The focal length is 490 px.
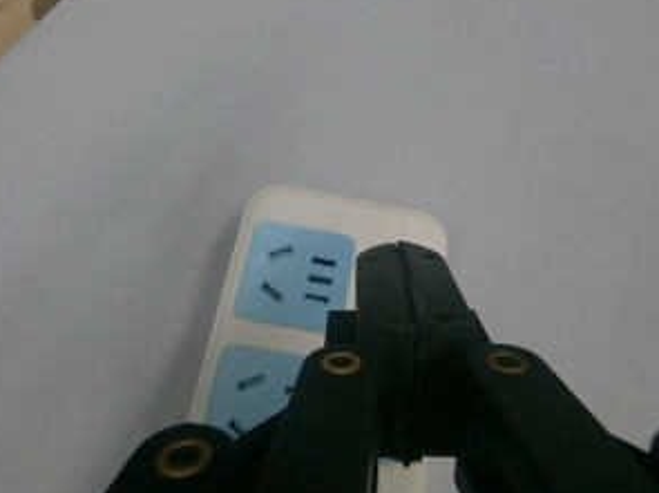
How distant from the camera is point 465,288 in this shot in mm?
190

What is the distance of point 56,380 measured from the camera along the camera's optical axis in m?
0.172

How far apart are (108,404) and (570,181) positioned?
0.205 meters

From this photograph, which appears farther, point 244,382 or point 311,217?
point 311,217

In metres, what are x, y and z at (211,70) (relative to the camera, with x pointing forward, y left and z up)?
(0.222, 0.053, 0.080)

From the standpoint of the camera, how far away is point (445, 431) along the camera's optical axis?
0.079 m

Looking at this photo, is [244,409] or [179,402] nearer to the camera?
[244,409]

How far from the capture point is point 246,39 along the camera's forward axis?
230 mm

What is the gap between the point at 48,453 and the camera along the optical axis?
0.163m

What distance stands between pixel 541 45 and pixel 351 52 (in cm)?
9.5

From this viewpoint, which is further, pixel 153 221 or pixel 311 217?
pixel 153 221

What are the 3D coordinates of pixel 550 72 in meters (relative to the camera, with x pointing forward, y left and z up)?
(0.231, -0.108, 0.085)

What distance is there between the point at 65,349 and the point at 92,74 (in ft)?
0.398

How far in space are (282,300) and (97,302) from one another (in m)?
0.075

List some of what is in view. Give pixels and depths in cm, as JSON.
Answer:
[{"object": "blue socket", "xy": [304, 266], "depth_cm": 16.0}]

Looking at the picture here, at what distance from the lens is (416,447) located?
0.080m

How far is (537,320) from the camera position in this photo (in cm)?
18.6

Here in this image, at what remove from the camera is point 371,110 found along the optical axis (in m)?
0.218
